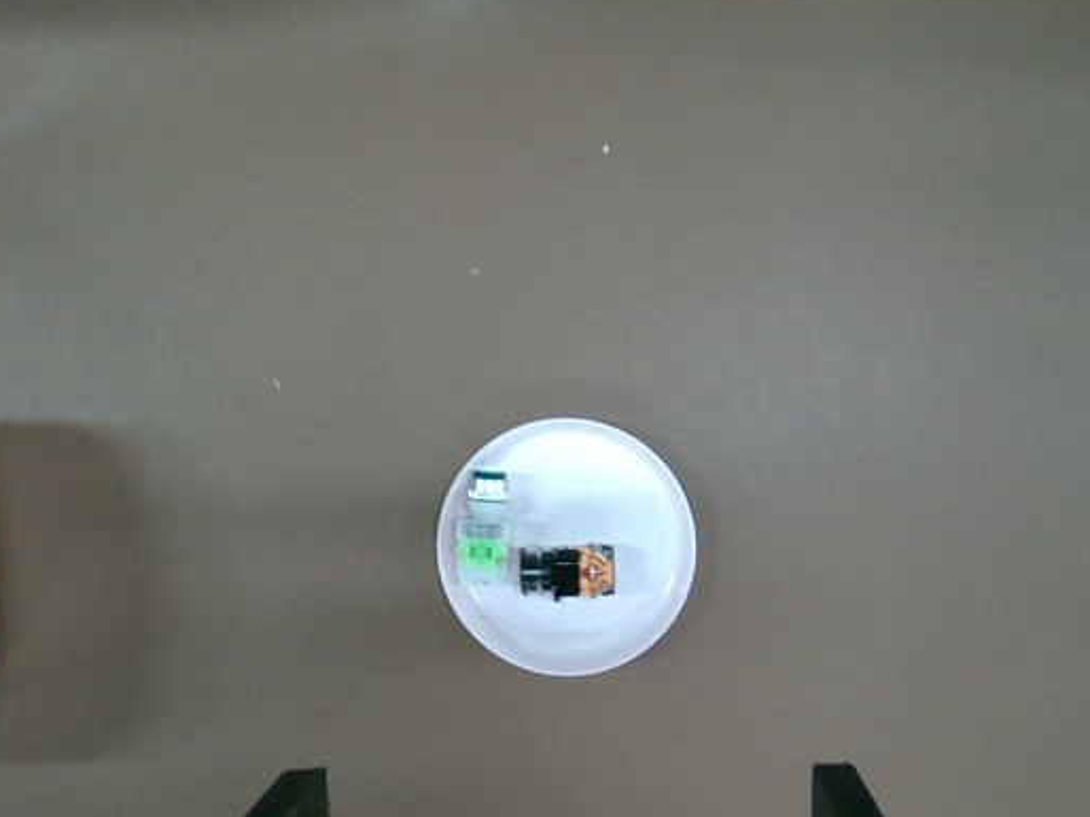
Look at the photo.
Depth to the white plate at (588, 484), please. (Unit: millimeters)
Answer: Close to 597mm.
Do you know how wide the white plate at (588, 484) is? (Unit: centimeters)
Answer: I'd estimate 18.4cm.
